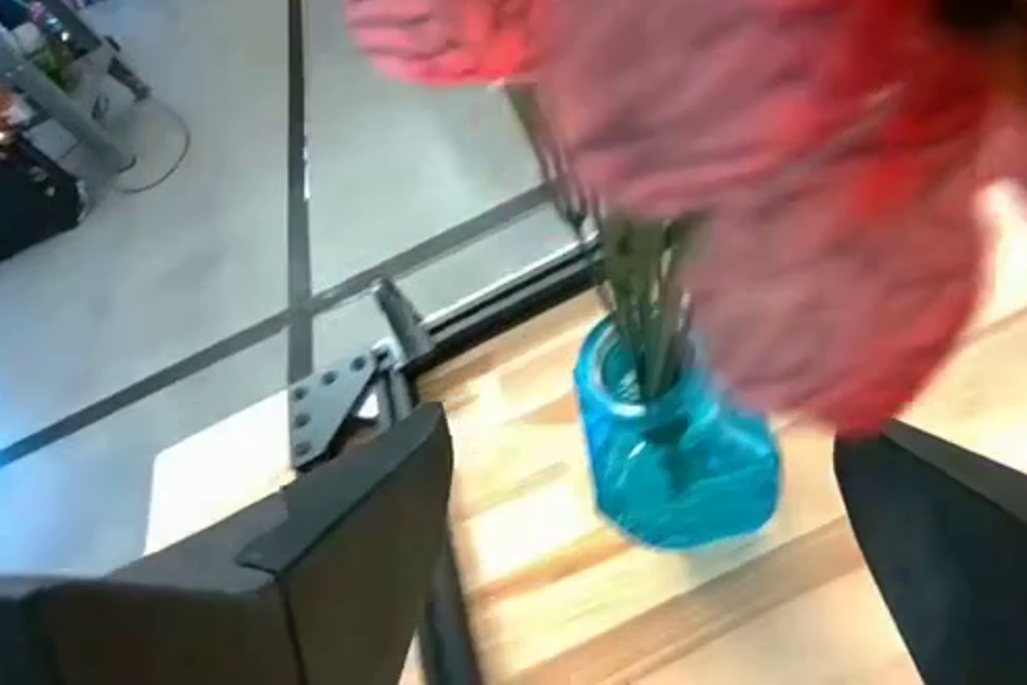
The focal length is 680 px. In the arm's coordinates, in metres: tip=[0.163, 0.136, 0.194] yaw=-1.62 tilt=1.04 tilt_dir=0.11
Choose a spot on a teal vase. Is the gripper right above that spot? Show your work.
Teal vase: pixel (684, 448)
Going straight down, the gripper lands at: (750, 676)
Error right in the picture ≈ -0.007 m
Error up in the picture ≈ 0.054 m
Picture right, in the arm's axes = (cos(yaw), sin(yaw)) = (cos(-1.62), sin(-1.62)) = (-0.049, -0.999)
Picture up, in the arm's axes = (-sin(yaw), cos(yaw)) = (0.999, -0.049)
Move = error right * picture right + error up * picture up = -0.007 * (-0.049, -0.999) + 0.054 * (0.999, -0.049) = (0.054, 0.004) m
New position = tip + move = (0.163, 0.136) + (0.054, 0.004) = (0.217, 0.140) m
Length of the move = sqrt(0.054^2 + 0.004^2) = 0.054 m
Lined up (within 0.02 m)? 0.054 >= 0.02, so no
